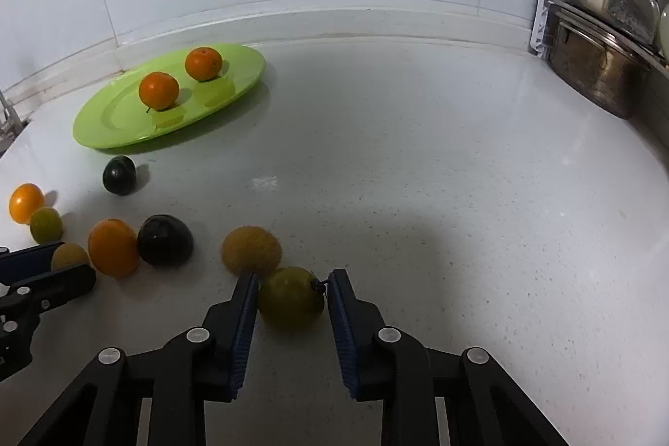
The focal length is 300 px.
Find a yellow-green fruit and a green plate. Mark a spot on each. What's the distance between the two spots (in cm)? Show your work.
Yellow-green fruit: at (248, 248), depth ≈ 13.3 cm
Green plate: at (113, 120), depth ≈ 27.2 cm
Difference in the image plane ≈ 20.0 cm
Depth difference = 27.2 - 13.3 = 13.9 cm
Total distance = √(difference in the image plane² + depth difference²) = √(20.0² + 13.9²) = 24.4 cm
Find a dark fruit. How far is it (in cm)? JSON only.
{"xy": [164, 244], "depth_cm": 13.8}
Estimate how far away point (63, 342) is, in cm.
11.8
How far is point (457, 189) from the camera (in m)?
0.173
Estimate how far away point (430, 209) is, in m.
0.164
